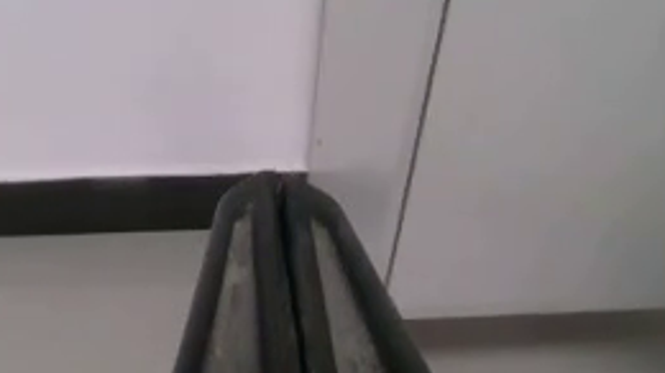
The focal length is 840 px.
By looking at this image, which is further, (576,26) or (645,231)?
(645,231)

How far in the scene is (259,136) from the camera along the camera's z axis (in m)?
0.72

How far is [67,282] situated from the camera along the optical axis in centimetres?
69.2

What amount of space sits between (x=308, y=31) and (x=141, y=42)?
13.2cm

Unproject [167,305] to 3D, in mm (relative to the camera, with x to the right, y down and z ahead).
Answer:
(-142, 101, 693)

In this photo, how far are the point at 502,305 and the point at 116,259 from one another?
0.33 metres

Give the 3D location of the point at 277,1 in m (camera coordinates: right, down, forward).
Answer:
(-0.045, -0.143, 0.653)

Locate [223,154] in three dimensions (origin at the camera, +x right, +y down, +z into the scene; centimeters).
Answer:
(-9.7, -2.8, 72.5)

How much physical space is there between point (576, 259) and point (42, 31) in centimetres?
41.9

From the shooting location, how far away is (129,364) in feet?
2.11

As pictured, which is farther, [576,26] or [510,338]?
[510,338]

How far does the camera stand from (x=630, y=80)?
48.2 cm

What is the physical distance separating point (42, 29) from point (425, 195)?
0.33m

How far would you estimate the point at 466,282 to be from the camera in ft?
1.83

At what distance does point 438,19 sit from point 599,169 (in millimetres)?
159

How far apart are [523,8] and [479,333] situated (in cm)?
32.1

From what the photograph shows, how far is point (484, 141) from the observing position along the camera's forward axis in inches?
19.10

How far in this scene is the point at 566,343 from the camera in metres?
0.70

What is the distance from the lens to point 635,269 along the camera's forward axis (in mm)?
590

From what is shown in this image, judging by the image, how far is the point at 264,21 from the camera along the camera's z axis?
2.168ft
